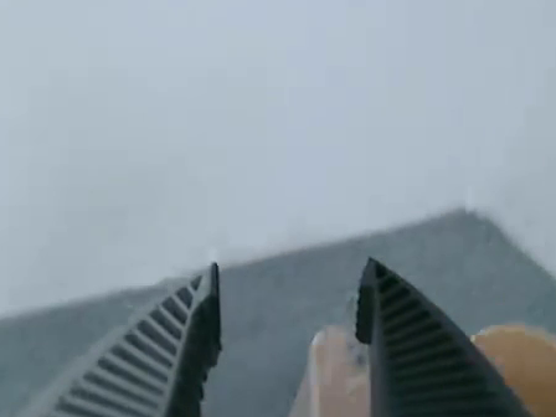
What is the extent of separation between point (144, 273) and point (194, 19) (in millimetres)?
194

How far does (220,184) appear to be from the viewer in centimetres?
53.0

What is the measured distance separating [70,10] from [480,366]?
1.134 ft

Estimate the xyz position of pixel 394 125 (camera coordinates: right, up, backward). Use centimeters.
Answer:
(12.1, 8.6, -59.0)

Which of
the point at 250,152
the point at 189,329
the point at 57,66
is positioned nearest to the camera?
the point at 189,329

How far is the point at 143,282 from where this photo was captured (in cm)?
42.8

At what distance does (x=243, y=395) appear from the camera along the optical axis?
406 millimetres

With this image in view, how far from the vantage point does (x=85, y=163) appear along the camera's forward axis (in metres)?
0.458

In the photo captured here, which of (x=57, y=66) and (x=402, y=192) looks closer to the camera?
(x=57, y=66)

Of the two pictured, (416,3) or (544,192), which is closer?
(416,3)

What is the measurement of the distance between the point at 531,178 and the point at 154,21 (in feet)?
1.567

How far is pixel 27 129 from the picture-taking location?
0.416 metres

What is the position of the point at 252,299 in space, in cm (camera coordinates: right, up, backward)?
(-2.1, -7.4, -46.0)

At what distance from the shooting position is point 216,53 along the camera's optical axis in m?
0.432

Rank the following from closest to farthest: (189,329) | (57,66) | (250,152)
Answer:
1. (189,329)
2. (57,66)
3. (250,152)

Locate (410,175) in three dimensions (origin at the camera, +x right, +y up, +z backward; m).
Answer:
(0.154, 0.039, -0.666)

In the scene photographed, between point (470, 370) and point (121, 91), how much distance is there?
15.00 inches

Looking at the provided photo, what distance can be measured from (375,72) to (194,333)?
0.449 metres

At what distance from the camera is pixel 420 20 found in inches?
19.24

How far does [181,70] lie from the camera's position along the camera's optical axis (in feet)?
1.415

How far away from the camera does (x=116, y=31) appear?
1.248ft

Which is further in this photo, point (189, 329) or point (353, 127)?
point (353, 127)

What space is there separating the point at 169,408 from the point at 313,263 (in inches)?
16.75
